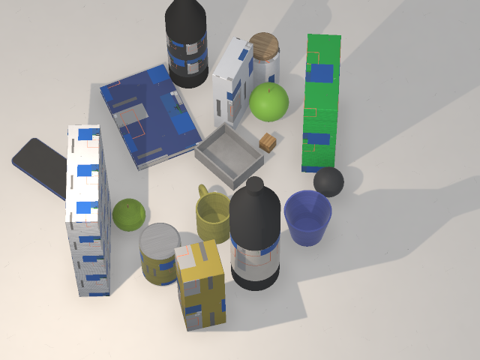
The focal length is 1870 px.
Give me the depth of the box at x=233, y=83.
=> 3.38 meters
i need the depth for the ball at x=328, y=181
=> 3.41 meters
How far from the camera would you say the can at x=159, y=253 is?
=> 3.27 meters
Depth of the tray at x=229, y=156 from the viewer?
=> 3.49 meters
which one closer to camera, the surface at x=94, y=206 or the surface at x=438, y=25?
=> the surface at x=94, y=206
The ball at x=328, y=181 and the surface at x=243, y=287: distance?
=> 0.25 meters
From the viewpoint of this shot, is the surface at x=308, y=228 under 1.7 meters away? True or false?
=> false
